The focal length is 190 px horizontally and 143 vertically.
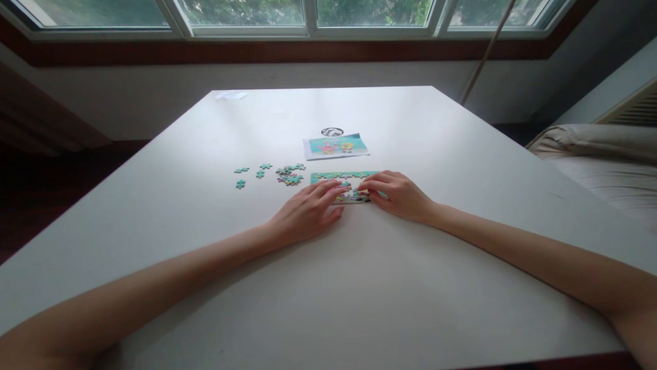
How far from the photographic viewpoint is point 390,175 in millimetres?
301

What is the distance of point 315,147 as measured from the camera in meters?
0.466

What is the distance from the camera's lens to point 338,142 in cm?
47.6

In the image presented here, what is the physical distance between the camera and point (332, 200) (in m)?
0.281

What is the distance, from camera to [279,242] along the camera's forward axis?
0.822 feet

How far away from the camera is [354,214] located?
289 millimetres

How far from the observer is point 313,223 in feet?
0.872

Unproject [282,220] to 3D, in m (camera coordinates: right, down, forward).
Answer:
(-0.061, 0.064, 0.261)

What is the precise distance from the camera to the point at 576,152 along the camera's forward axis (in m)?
0.995

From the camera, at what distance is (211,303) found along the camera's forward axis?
22.4 cm
